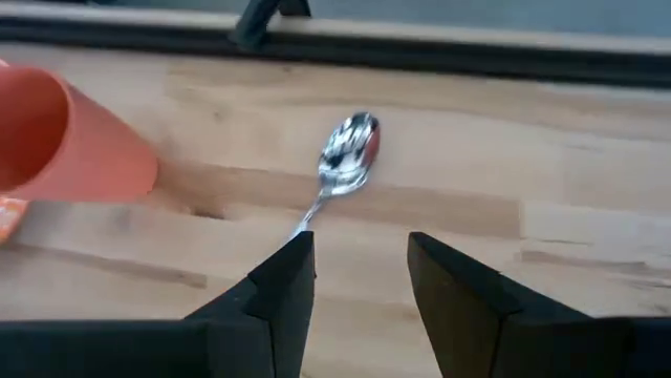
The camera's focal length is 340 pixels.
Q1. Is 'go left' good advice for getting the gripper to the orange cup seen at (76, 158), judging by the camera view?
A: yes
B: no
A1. A: yes

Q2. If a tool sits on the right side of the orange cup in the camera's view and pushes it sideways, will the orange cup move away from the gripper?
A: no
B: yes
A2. B: yes

